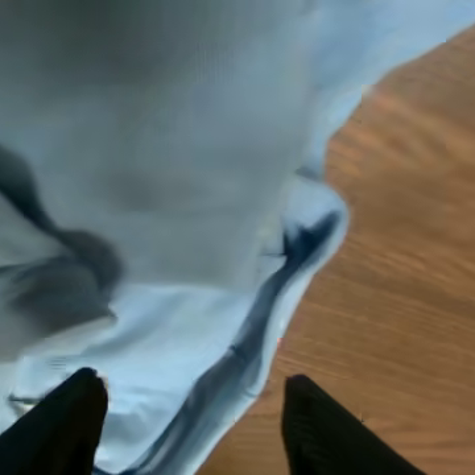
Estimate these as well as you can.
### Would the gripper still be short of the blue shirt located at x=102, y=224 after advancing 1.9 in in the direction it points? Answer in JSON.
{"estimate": true}

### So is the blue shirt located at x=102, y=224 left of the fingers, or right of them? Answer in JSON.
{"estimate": "left"}

